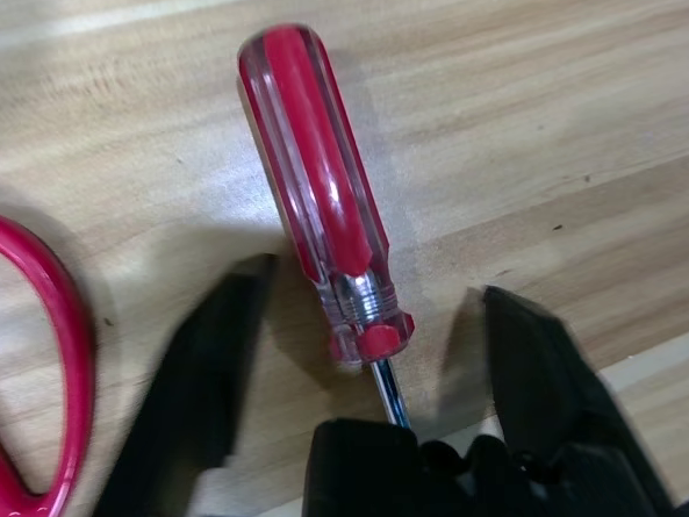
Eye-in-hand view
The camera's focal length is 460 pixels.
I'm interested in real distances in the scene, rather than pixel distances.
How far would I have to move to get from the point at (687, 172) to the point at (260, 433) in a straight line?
I get 14 cm.
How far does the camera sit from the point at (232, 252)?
It's about 12 cm away.
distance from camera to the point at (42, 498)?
Looks like 12 cm.
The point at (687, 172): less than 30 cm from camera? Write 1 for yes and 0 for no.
1
